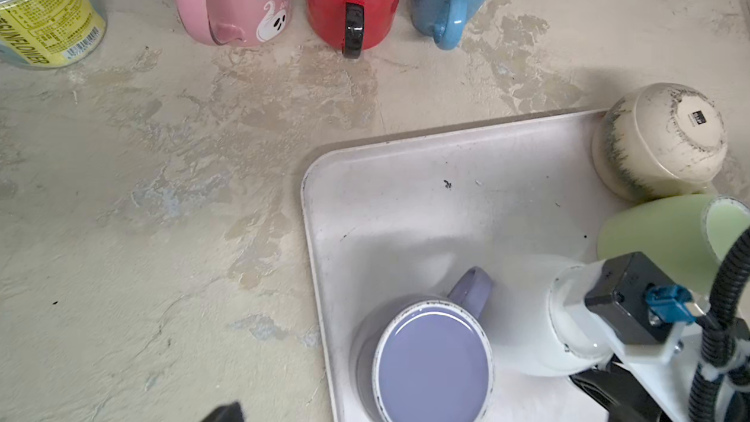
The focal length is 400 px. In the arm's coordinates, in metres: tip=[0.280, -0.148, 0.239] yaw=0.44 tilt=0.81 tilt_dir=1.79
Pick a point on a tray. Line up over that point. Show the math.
Tray: pixel (432, 187)
Spot straight below the gripper: (353, 329)
Error right in the image ≈ 0.065 m
Error up in the image ≈ 0.109 m
Image right, in the arm's axes = (cos(yaw), sin(yaw)) = (cos(0.44), sin(0.44)) = (0.905, 0.426)
Image up, in the arm's axes = (-sin(yaw), cos(yaw)) = (-0.426, 0.905)
Move = error right × image right + error up × image up = 0.065 × (0.905, 0.426) + 0.109 × (-0.426, 0.905) = (0.012, 0.126) m
Goal = tip + move = (0.280, -0.148) + (0.012, 0.126) = (0.292, -0.022) m
Length of the move = √(0.012² + 0.126²) = 0.127 m
Already lined up (within 0.02 m)? 0.127 ≥ 0.02, so no
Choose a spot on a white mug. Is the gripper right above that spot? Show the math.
White mug: pixel (524, 329)
Spot straight below the gripper: (353, 329)
Error right in the image ≈ 0.097 m
Error up in the image ≈ 0.003 m
Image right, in the arm's axes = (cos(yaw), sin(yaw)) = (cos(0.44), sin(0.44)) = (0.905, 0.426)
Image up, in the arm's axes = (-sin(yaw), cos(yaw)) = (-0.426, 0.905)
Move = error right × image right + error up × image up = 0.097 × (0.905, 0.426) + 0.003 × (-0.426, 0.905) = (0.087, 0.044) m
Goal = tip + move = (0.280, -0.148) + (0.087, 0.044) = (0.367, -0.104) m
Length of the move = √(0.087² + 0.044²) = 0.097 m
Lined up (within 0.02 m)? 0.097 ≥ 0.02, so no
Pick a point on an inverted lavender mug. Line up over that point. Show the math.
Inverted lavender mug: pixel (432, 375)
Spot straight below the gripper: (353, 329)
Error right in the image ≈ 0.039 m
Error up in the image ≈ -0.020 m
Image right, in the arm's axes = (cos(yaw), sin(yaw)) = (cos(0.44), sin(0.44)) = (0.905, 0.426)
Image up, in the arm's axes = (-sin(yaw), cos(yaw)) = (-0.426, 0.905)
Move = error right × image right + error up × image up = 0.039 × (0.905, 0.426) + (-0.020) × (-0.426, 0.905) = (0.044, -0.001) m
Goal = tip + move = (0.280, -0.148) + (0.044, -0.001) = (0.324, -0.149) m
Length of the move = √(0.044² + (-0.001)²) = 0.044 m
Already lined up (within 0.02 m)? 0.044 ≥ 0.02, so no
